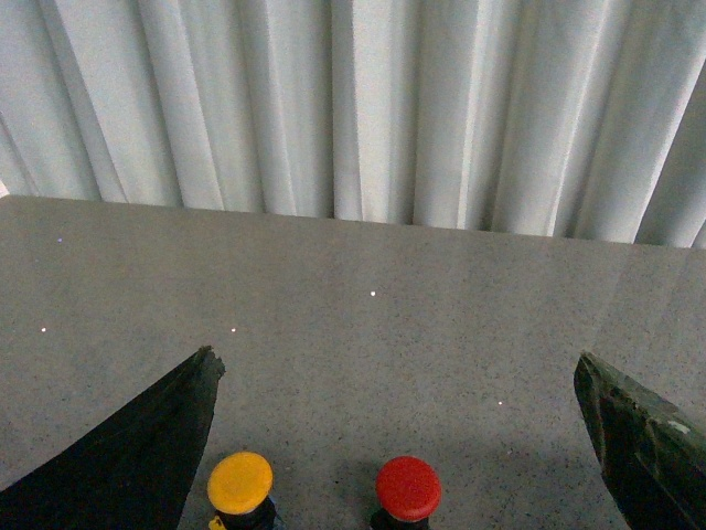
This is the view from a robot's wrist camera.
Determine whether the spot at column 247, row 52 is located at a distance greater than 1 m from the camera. no
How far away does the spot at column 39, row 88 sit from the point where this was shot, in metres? 0.70 m
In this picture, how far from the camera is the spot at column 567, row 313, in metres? 0.52 m
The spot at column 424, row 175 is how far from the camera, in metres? 0.68 m
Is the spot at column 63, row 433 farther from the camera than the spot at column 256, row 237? no
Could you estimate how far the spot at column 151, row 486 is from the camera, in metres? 0.08 m
